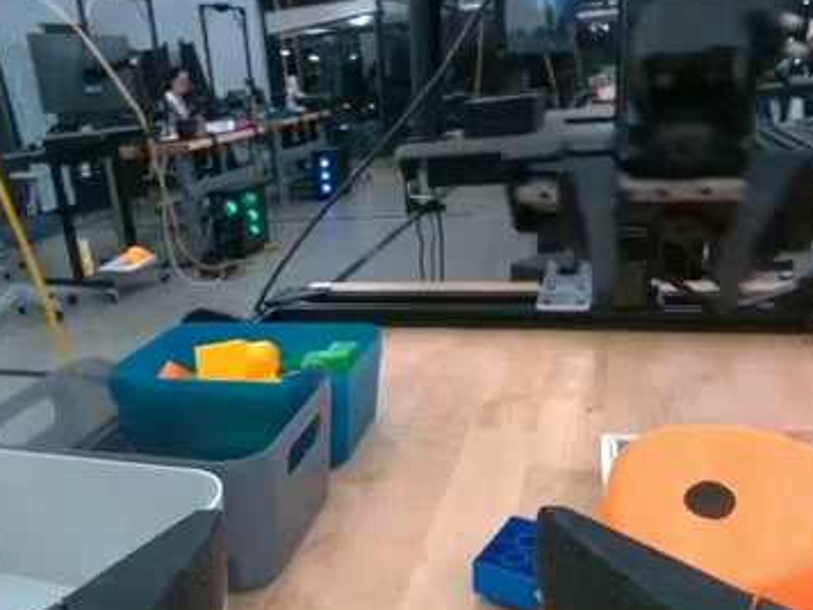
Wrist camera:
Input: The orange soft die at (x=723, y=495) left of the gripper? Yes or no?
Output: no
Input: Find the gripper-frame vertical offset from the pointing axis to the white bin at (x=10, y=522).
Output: Go 14.5 cm down.
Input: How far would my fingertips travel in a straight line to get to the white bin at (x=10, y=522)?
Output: Around 34.6 cm, I'd say.
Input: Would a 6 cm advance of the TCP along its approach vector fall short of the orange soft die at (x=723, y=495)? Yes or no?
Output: yes
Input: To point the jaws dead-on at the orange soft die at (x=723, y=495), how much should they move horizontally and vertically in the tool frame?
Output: Shift 14.3 cm right and 6.9 cm down.
